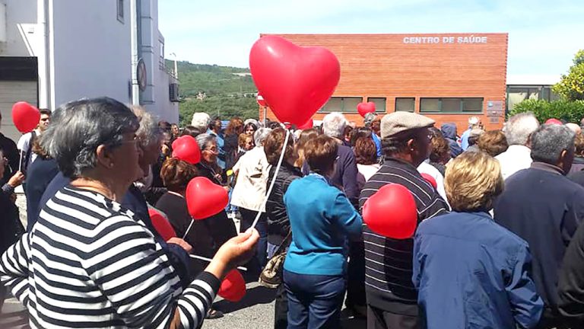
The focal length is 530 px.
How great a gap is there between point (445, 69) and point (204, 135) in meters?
31.4

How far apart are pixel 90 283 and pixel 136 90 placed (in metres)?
18.5

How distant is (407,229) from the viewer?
2.85m

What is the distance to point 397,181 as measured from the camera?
313 cm

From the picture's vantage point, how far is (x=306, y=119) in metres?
3.36

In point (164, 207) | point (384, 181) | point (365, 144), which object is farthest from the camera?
point (365, 144)

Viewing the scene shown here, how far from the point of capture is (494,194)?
8.77 ft

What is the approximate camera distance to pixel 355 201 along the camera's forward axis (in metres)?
5.34

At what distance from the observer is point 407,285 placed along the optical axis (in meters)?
3.09

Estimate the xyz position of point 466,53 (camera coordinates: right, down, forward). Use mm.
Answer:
(11378, -7214, 34781)

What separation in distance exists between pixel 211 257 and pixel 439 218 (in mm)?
2442

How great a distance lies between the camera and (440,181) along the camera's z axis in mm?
4574

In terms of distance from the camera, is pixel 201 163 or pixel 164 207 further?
pixel 201 163

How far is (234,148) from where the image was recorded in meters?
9.74

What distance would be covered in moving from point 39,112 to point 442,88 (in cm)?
3134

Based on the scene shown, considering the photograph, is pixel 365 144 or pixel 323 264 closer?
pixel 323 264

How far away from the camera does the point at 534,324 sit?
252cm

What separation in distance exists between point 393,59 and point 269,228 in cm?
3205

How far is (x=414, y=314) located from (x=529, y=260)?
85 cm

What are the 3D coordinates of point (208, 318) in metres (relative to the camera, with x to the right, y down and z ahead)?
(-0.83, 1.53, 5.32)

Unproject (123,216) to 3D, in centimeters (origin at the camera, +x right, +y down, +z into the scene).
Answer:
(-51, 16, 162)

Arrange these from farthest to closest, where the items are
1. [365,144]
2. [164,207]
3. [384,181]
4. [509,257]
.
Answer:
1. [365,144]
2. [164,207]
3. [384,181]
4. [509,257]

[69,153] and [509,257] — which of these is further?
[509,257]
